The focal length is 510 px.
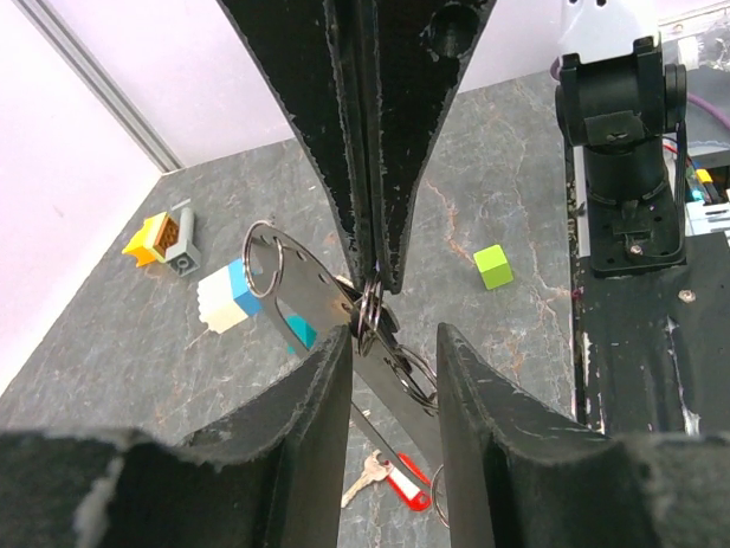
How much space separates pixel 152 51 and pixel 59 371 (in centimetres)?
49.7

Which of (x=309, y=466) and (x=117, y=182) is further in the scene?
(x=117, y=182)

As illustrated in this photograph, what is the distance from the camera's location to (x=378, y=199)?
110 millimetres

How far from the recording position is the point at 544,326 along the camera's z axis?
400mm

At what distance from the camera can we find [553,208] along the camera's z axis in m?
0.480

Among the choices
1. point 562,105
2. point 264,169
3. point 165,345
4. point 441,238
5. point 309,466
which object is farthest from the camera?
point 264,169

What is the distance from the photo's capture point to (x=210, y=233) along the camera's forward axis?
73.2 centimetres

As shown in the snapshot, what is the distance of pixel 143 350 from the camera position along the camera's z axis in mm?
613

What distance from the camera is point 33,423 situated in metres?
0.611

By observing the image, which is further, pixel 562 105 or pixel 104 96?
pixel 104 96

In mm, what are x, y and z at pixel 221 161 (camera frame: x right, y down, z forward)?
(-240, -190, 880)

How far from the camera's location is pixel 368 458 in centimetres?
38.7

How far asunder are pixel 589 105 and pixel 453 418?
1.072 ft

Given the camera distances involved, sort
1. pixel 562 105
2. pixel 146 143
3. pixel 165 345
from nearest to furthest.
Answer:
1. pixel 562 105
2. pixel 165 345
3. pixel 146 143

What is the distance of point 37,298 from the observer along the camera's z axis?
763 mm

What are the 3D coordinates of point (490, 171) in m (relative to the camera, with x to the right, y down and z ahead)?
(0.140, -0.114, 0.559)

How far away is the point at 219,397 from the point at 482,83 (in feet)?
1.748

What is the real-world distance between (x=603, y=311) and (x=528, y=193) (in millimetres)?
169

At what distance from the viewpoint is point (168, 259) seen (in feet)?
2.186

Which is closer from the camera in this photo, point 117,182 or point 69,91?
point 69,91

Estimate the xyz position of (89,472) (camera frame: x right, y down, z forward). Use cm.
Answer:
(-1.7, 1.3, 3.4)

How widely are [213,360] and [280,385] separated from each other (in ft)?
1.552

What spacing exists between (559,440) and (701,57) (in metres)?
0.570
